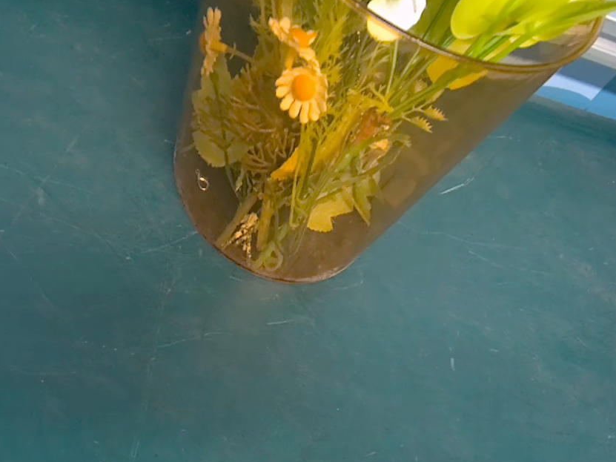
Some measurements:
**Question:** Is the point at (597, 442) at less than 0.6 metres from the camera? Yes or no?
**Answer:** Yes

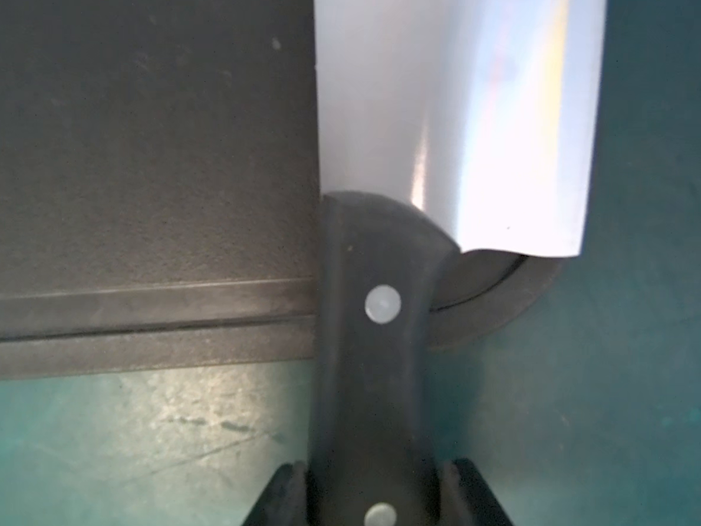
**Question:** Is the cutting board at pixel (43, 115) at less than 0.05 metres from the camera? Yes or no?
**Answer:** No

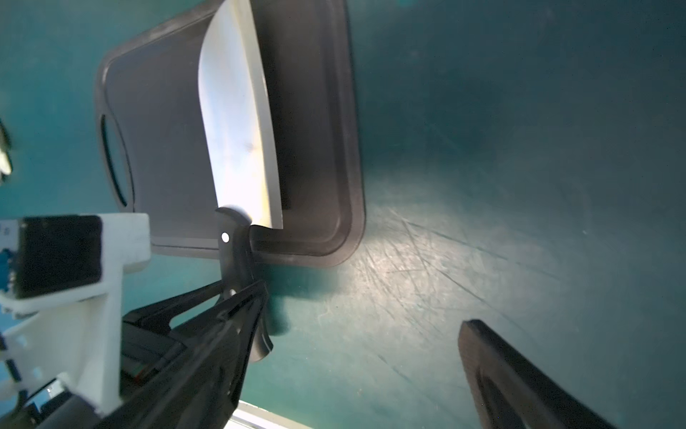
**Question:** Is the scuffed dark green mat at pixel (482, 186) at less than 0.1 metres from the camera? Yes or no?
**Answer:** No

